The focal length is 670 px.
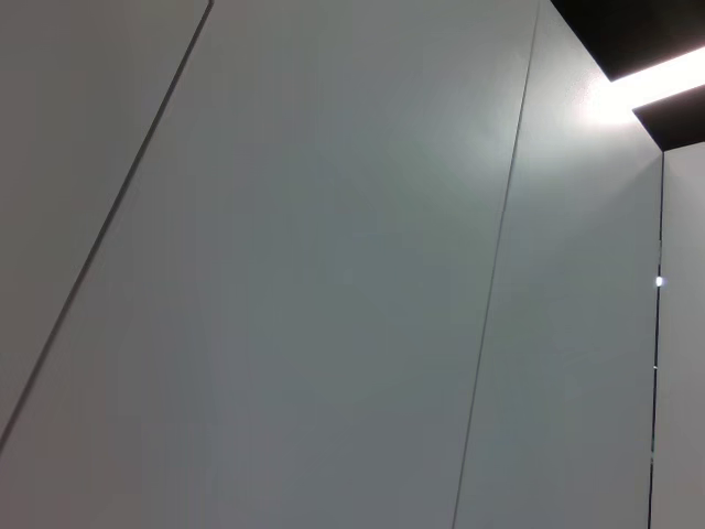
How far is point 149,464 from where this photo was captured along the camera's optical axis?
1.462 feet

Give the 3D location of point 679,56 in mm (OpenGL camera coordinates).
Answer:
(1284, 811, -2605)

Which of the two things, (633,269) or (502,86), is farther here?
(633,269)

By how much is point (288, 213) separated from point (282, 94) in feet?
0.34

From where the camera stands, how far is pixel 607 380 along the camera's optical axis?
888mm

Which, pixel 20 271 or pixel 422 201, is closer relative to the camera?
pixel 20 271

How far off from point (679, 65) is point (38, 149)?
2.74 metres

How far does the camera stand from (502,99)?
81.4 centimetres

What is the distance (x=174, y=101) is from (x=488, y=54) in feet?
1.48

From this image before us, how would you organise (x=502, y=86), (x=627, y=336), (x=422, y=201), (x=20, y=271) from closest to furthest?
1. (x=20, y=271)
2. (x=422, y=201)
3. (x=502, y=86)
4. (x=627, y=336)

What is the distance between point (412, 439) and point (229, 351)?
0.21m

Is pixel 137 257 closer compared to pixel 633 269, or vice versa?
pixel 137 257

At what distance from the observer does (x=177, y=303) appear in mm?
476

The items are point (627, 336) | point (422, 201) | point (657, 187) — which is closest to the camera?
point (422, 201)

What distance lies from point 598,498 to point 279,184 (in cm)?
56.3

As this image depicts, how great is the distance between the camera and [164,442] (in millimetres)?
455

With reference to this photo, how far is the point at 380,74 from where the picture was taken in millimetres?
662

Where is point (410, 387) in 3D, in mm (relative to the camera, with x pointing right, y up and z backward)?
(61, -112, -626)

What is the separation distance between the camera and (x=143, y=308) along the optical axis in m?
0.46

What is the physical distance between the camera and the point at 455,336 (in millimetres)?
683

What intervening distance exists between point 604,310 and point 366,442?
0.48 meters

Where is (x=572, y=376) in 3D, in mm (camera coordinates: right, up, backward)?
(278, -134, -829)

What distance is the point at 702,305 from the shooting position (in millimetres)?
985
